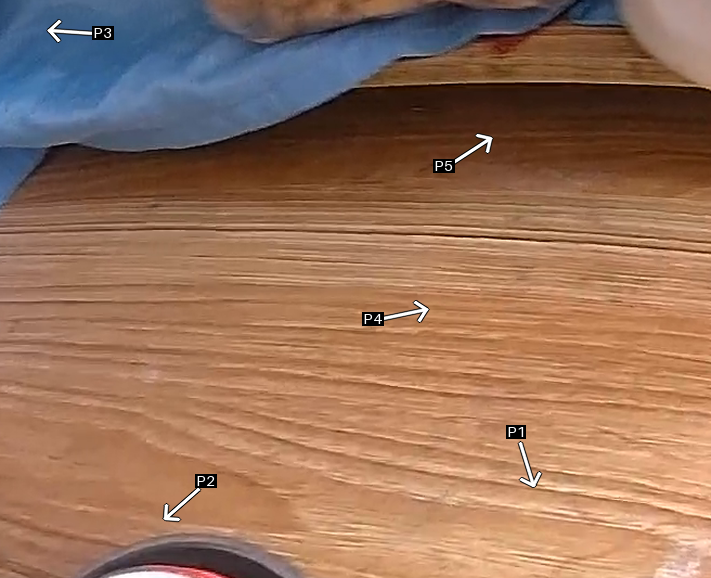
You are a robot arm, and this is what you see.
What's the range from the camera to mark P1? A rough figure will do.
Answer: 241 millimeters
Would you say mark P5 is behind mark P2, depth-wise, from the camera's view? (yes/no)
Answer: Yes
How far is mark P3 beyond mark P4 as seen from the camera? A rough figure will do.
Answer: 112 millimeters
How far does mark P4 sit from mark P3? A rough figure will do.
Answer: 276 millimeters
